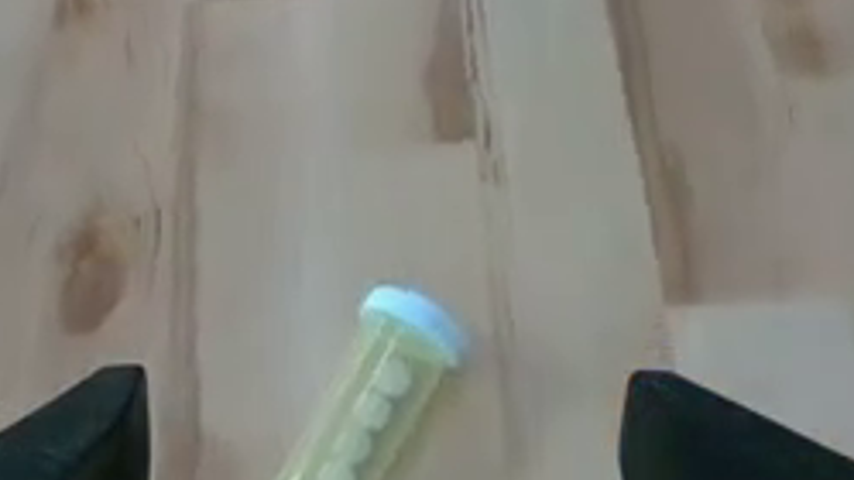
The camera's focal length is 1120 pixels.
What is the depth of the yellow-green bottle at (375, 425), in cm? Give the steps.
Real size ~ 2.4 cm
Opposite edges: (327, 397), (406, 444)
Apparent size = sqrt((406 - 327)**2 + (444 - 397)**2) = 92 px
Depth = focal length * real size / apparent size = 1120 * 2.4 / 92 = 29.2 cm
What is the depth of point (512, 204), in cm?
30.7
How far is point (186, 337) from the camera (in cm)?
30.1
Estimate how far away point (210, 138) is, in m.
0.33
